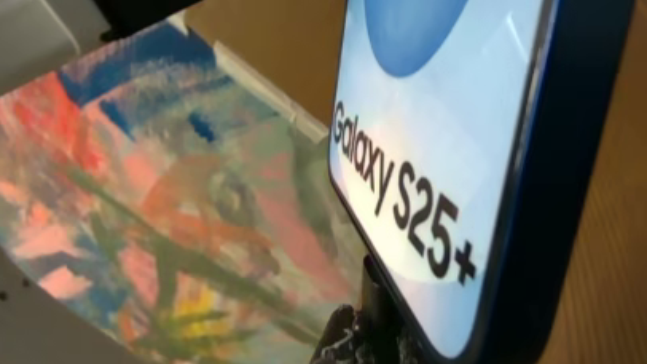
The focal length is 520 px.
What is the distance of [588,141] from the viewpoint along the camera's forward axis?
0.043 metres

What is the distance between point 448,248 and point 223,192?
39.75 inches

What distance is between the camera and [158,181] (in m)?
1.061

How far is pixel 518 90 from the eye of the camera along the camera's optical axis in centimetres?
4.4

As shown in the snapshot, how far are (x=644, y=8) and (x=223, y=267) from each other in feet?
3.105

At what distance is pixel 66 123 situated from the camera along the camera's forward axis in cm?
101.6

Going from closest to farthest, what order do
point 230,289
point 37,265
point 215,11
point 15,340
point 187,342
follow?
point 15,340 < point 215,11 < point 230,289 < point 37,265 < point 187,342

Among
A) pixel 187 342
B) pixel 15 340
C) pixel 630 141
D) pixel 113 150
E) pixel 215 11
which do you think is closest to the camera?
pixel 15 340

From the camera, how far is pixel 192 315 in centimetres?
131.6

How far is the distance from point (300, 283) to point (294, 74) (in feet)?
1.674

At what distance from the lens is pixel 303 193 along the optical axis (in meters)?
1.003

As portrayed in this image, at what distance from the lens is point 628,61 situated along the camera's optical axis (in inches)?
19.73

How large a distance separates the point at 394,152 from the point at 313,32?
0.749 m

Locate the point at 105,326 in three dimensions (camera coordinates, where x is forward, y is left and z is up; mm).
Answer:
(1410, 560, -372)

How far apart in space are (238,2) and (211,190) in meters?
0.401

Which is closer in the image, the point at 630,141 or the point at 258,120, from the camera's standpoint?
the point at 630,141

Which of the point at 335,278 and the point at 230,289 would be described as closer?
the point at 335,278

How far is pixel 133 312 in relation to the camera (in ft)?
4.431

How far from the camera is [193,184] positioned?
41.26 inches

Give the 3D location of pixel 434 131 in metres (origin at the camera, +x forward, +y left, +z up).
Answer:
(0.060, -0.013, 0.006)

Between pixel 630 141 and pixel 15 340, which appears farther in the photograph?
pixel 630 141

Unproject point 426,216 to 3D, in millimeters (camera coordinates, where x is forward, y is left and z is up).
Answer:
(61, -12, -4)

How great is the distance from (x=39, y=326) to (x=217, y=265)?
86.7 centimetres
